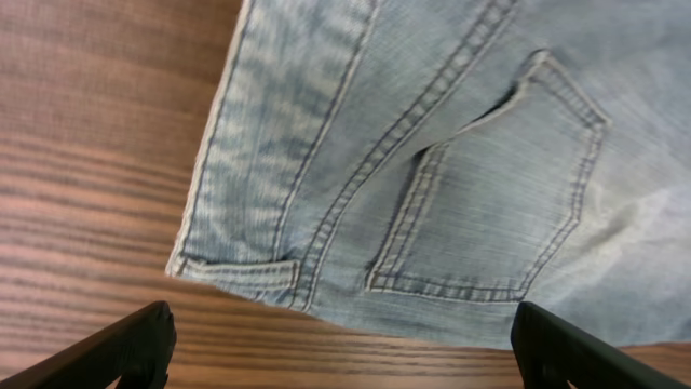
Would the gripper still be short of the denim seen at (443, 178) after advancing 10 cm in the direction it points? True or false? False.
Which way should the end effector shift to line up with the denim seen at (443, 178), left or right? I'm going with right.
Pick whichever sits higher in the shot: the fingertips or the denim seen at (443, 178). The denim seen at (443, 178) is higher in the shot.
